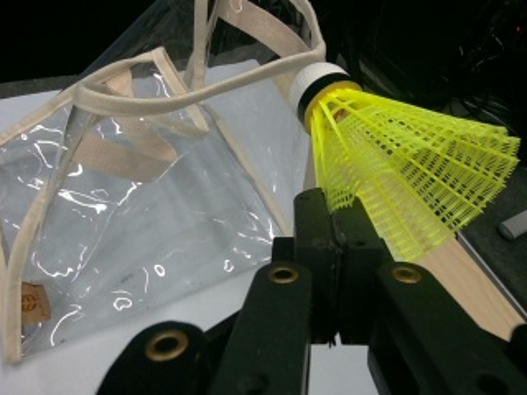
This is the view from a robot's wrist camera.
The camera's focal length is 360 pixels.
1. To hold on to the bag at pixel (140, 181) for as long as possible while panning, which way should the camera go, right or left? Answer in JSON.
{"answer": "left"}
2. In a left-to-right mirrored copy of this picture, which half holds the small brown tag at pixel (33, 295): left or right? Answer in JSON.
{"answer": "right"}
